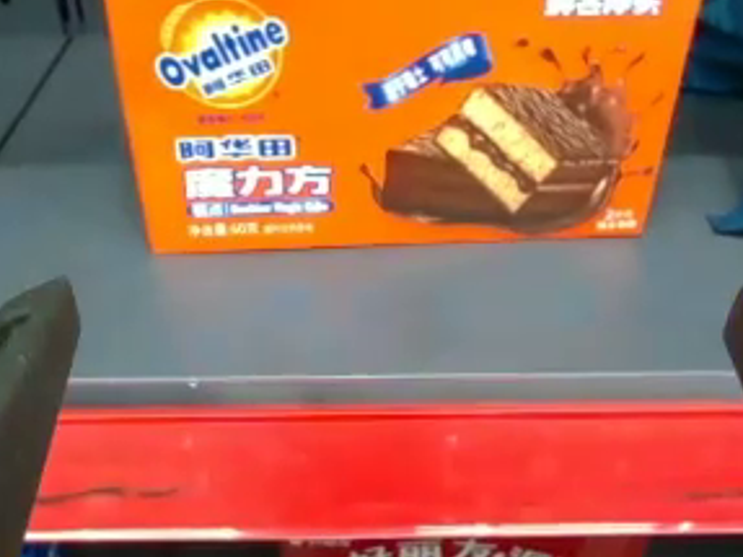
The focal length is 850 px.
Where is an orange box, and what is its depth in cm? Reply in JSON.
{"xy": [399, 73], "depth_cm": 26.7}
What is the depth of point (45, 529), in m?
0.26
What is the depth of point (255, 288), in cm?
28.9
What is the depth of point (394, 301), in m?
0.28
